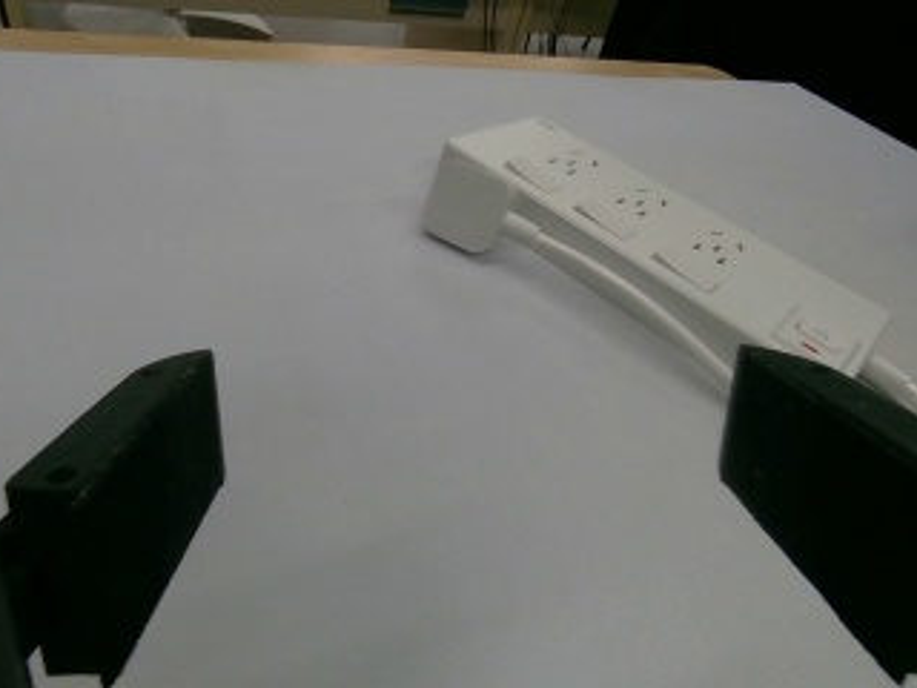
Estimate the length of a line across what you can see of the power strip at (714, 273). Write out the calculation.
Real size ≈ 20.3 cm
Edges: (443, 159), (873, 341)
Size in pixels = √((873 - 443)² + (341 - 159)²) = 467 px
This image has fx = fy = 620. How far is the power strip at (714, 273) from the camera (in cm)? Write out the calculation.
Depth = focal length · real size / size in pixels = 620 · 20.3 / 467 = 27.0 cm
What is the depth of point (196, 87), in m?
0.374
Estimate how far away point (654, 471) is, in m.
0.219
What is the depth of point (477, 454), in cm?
21.0
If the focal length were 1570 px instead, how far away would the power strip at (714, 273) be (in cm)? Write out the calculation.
Depth = focal length · real size / size in pixels = 1570 · 20.3 / 467 = 68.2 cm
